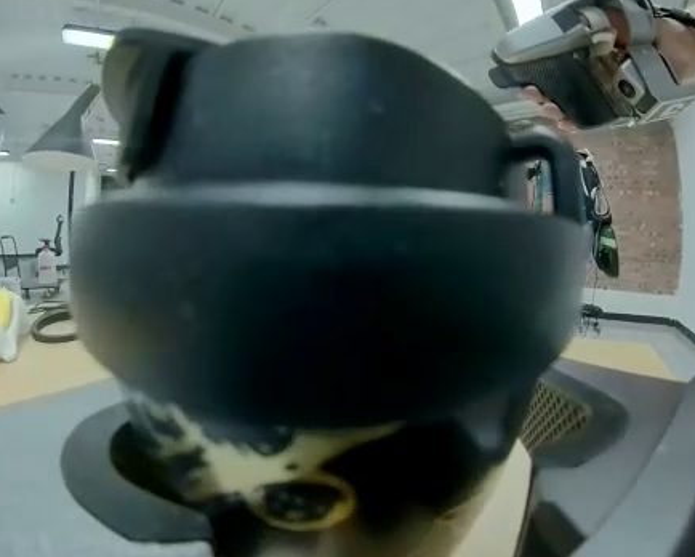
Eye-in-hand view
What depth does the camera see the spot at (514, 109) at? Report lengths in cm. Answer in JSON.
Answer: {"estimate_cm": 208.9}
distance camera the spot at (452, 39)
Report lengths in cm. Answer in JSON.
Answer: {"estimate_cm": 146.5}
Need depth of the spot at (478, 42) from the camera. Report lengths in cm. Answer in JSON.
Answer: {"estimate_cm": 142.7}
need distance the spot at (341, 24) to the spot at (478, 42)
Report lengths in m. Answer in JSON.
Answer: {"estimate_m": 1.290}
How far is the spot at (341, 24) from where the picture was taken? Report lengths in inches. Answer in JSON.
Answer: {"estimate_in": 57.0}
